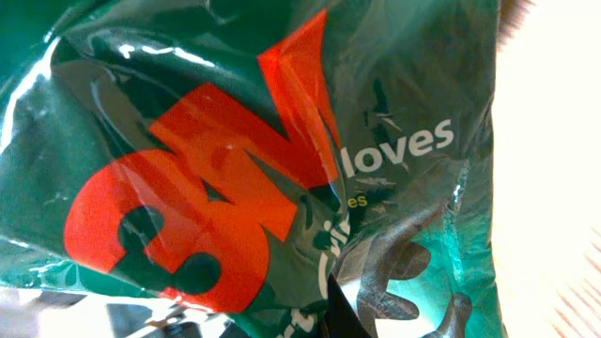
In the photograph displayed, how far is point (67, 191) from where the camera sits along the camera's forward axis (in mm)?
58

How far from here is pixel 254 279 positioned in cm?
6.1

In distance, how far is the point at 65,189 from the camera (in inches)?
2.28

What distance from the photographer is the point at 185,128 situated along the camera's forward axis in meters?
0.063
